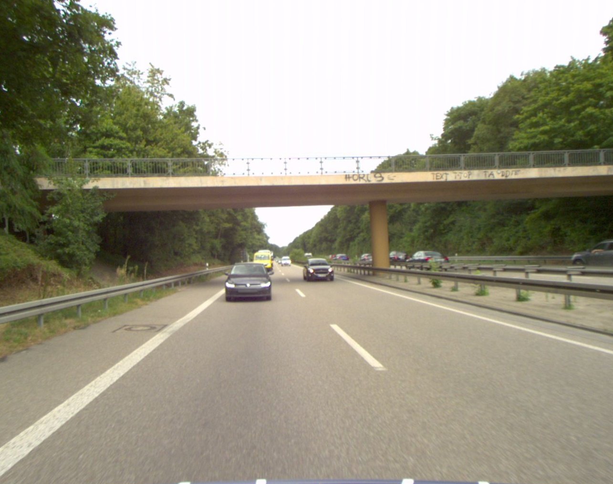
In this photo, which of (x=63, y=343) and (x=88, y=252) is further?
(x=88, y=252)

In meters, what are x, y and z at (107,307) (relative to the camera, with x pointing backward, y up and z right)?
(-13.18, -2.09, -6.40)

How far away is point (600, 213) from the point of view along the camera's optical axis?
36.3m

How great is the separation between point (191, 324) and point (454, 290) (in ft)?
31.4

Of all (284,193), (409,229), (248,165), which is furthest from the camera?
(409,229)

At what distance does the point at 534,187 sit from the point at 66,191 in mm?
27068

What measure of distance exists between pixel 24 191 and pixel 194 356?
1431 centimetres

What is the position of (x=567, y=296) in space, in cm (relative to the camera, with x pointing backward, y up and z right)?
(-1080, -129, 600)

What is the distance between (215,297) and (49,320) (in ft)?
29.7

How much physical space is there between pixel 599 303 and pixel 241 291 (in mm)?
10198

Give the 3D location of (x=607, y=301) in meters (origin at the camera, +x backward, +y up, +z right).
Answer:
(-10.96, -1.43, 6.99)

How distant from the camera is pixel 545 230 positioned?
4064cm

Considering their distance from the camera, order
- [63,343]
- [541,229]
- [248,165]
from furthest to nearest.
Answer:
[541,229], [248,165], [63,343]

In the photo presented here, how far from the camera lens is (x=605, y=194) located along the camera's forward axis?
3574cm

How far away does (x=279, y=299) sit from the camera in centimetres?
1501

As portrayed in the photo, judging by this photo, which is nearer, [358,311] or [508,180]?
[358,311]

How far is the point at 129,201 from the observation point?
924 inches

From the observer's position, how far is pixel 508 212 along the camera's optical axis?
153 ft

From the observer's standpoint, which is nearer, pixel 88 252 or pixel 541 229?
pixel 88 252

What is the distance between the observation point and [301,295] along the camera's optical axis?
16125 mm

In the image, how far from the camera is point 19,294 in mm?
14142

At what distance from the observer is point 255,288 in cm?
1549

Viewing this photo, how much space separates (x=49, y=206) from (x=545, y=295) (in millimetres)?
22688
